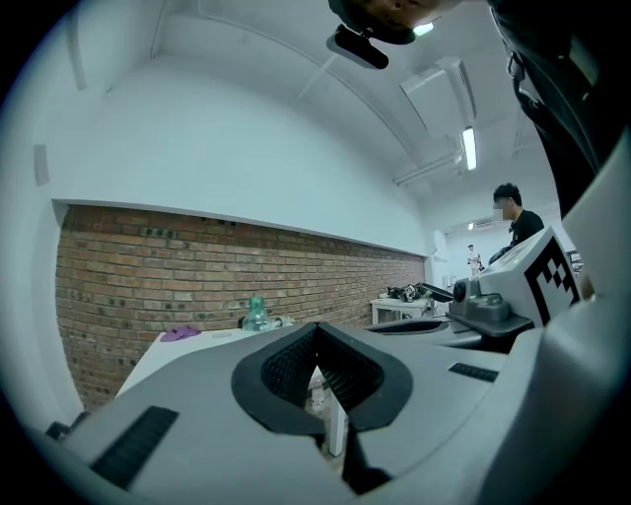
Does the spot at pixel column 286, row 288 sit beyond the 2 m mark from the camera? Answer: nope
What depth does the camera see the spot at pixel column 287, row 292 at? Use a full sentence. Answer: The range from the camera to the spot at pixel column 287, row 292 is 1.08 m.
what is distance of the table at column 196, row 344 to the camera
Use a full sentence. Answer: Measured from the camera, the table at column 196, row 344 is 0.52 m away.
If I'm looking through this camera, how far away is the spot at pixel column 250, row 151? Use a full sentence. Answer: Along the camera's viewing axis, the spot at pixel column 250, row 151 is 0.90 m out.
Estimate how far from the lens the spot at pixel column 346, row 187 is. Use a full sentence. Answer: In this image, the depth of the spot at pixel column 346, row 187 is roughly 1.53 m.
